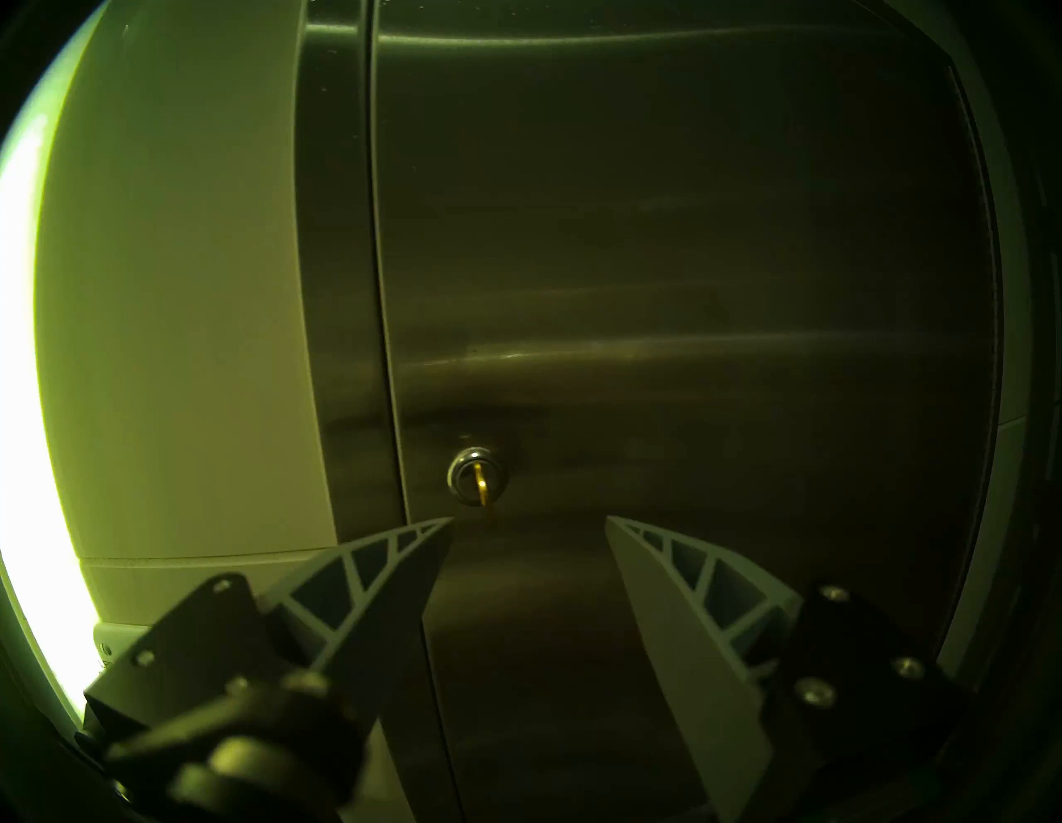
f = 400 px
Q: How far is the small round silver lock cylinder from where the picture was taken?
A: 14.0 centimeters.
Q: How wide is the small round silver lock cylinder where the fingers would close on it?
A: 2.1 centimeters or so.
